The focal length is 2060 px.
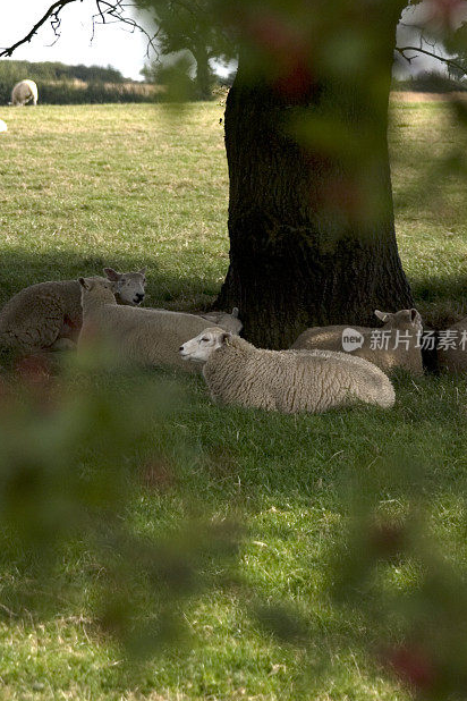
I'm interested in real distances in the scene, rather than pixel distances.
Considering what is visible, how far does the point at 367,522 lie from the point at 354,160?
1.61ft

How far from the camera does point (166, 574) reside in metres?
2.37

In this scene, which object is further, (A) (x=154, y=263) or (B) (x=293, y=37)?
(A) (x=154, y=263)

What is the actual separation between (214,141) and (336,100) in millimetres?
50760

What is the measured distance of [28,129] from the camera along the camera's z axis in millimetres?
57145

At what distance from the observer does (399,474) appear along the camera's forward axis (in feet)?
7.72

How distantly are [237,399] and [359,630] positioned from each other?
1160cm

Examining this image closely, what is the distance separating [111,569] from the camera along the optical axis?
2.41 m

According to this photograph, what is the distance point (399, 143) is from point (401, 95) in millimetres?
51

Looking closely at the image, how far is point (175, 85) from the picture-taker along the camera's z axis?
2141 mm

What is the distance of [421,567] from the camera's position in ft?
7.89

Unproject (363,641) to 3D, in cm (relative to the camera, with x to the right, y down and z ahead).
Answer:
(16, 37, 261)

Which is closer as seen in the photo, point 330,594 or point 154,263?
point 330,594

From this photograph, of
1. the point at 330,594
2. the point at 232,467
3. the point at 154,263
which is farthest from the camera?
the point at 154,263

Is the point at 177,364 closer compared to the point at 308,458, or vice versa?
the point at 308,458

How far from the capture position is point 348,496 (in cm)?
253

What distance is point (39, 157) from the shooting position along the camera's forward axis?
160 ft

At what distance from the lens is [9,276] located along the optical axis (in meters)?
26.1

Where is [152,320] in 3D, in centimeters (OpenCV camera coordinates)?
(-66, -24, 1668)

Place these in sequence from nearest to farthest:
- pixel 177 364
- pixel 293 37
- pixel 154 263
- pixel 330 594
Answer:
1. pixel 293 37
2. pixel 330 594
3. pixel 177 364
4. pixel 154 263

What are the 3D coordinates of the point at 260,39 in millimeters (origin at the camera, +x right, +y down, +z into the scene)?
(27, -319, 2114)

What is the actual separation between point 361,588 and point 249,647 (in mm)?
5789

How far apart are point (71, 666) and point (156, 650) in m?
5.37
